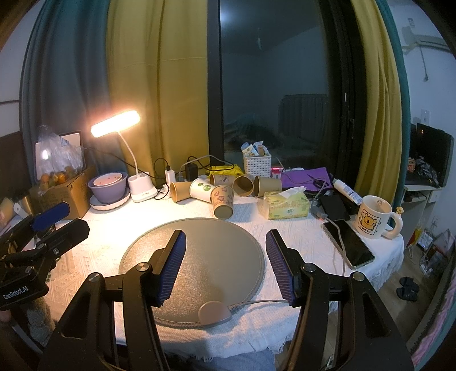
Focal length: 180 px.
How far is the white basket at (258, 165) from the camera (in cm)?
67.3
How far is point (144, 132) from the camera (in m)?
0.554
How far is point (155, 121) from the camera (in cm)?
57.9
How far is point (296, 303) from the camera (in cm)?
6.2
